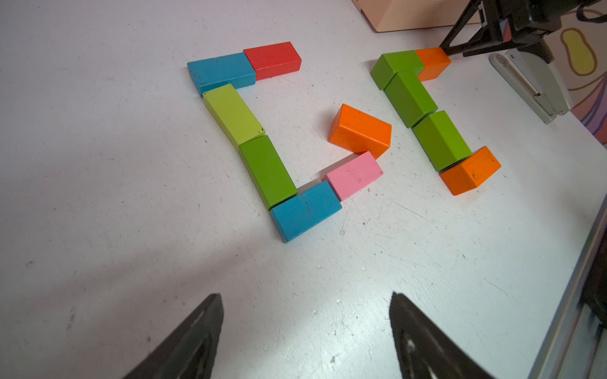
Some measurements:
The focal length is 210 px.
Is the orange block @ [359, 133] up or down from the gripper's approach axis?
Up.
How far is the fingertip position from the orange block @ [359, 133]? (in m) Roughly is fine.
0.17 metres.
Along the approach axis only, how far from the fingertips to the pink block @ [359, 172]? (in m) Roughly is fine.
0.13 metres.
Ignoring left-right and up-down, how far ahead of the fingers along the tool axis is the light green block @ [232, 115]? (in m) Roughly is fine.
0.14 metres.
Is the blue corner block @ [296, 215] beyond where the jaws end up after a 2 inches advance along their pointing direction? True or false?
True.
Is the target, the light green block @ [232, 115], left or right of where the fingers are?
Left.
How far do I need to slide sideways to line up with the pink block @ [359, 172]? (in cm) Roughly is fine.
6 centimetres right.
